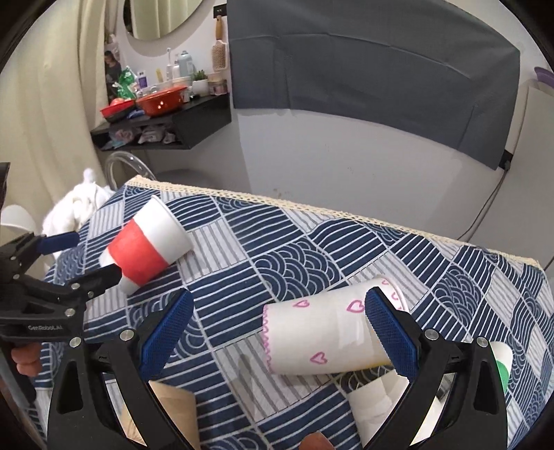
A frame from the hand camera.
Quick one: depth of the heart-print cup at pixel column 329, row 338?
about 0.111 m

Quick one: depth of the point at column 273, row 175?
about 0.945 m

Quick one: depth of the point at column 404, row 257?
about 0.223 m

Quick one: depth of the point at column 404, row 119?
about 0.569 m

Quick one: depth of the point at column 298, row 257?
about 0.227 m

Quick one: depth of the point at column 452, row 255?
about 0.218 m

